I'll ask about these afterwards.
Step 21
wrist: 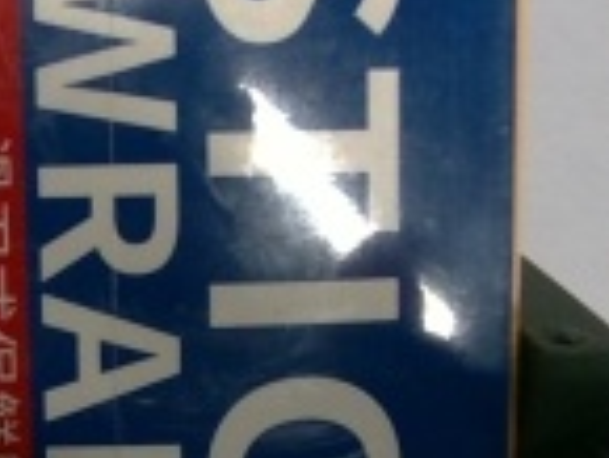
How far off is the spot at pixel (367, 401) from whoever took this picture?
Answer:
7.4 centimeters
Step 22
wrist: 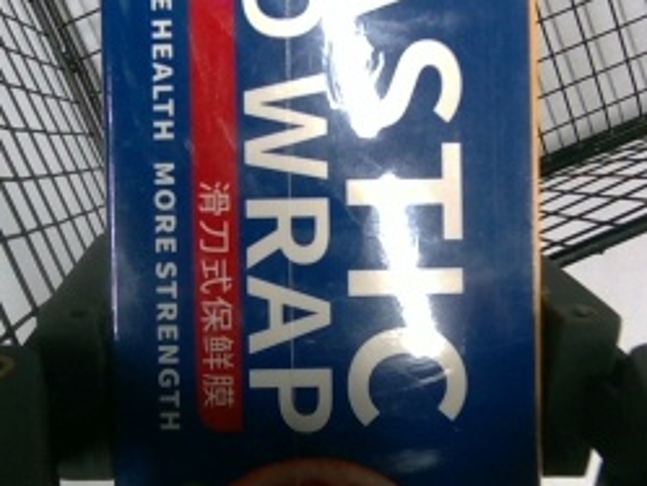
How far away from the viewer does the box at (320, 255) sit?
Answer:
7.0 centimeters
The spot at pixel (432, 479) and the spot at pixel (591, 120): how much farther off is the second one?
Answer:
15.5 centimeters
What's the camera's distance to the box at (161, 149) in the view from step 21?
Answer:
6.8 centimeters
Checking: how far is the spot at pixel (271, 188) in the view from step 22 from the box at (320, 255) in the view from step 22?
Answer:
1.0 centimeters
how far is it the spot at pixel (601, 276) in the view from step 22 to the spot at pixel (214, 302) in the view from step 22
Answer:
20.8 centimeters
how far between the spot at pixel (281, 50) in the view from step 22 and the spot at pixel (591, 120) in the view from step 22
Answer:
19.3 centimeters
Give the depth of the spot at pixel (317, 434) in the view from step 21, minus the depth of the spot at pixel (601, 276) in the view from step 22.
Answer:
-16.3 centimeters
